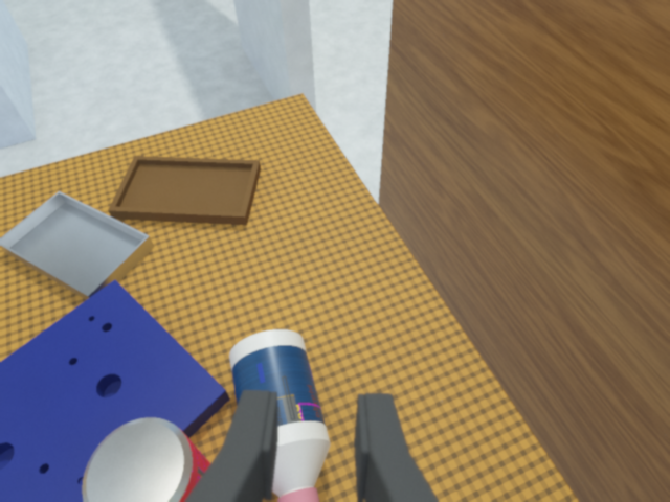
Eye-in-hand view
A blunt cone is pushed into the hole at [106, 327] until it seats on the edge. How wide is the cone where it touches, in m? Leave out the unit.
0.010
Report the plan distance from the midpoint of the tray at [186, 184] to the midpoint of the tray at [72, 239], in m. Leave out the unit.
0.141
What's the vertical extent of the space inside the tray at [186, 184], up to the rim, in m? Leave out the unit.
0.009
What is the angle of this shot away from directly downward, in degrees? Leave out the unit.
37
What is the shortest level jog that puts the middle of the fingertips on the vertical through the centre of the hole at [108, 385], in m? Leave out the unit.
0.237
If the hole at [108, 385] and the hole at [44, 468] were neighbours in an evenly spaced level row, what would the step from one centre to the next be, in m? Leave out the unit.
0.077
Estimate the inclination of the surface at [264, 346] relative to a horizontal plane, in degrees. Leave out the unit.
1
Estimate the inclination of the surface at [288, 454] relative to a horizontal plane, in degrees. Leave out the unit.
37
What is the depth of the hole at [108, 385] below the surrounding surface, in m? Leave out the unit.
0.017
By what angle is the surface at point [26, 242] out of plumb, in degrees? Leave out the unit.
89
